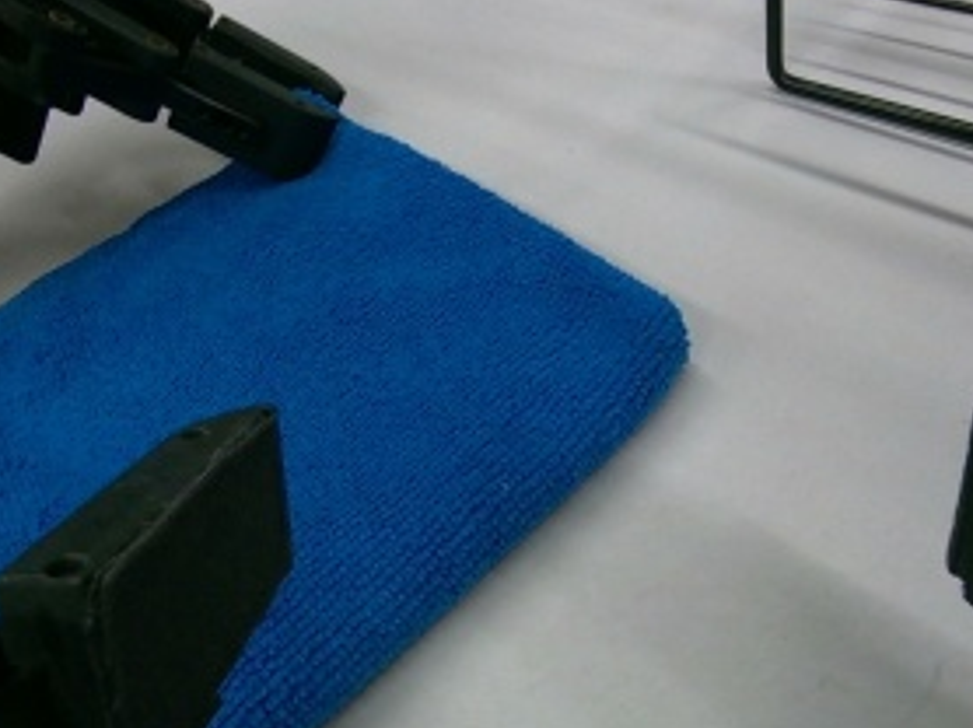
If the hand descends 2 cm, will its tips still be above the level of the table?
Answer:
yes
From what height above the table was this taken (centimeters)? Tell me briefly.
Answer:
The camera is 13.6 cm above the table.
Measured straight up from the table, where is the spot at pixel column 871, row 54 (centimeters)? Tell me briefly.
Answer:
The spot at pixel column 871, row 54 is 0.0 cm above the table.
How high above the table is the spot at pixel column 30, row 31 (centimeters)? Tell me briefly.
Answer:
The spot at pixel column 30, row 31 is 7.1 cm above the table.
